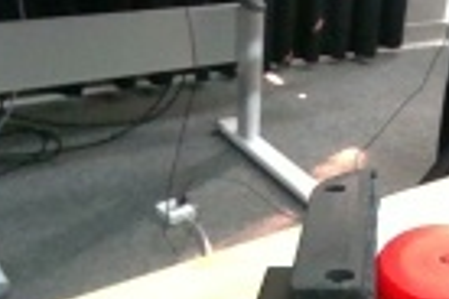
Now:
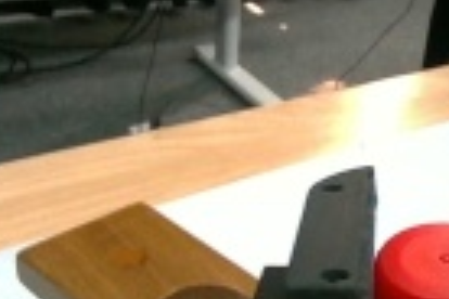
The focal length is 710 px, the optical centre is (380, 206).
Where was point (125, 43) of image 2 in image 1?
[151, 119]
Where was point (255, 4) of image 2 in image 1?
[275, 75]
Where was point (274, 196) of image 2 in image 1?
out of view
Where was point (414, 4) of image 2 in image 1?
[429, 70]
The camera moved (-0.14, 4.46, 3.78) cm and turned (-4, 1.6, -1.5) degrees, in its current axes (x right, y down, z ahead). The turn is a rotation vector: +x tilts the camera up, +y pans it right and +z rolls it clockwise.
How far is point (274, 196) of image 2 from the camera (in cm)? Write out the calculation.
Same point in image 1: out of view, so can't triangulate
Estimated depth: about 35.2 cm
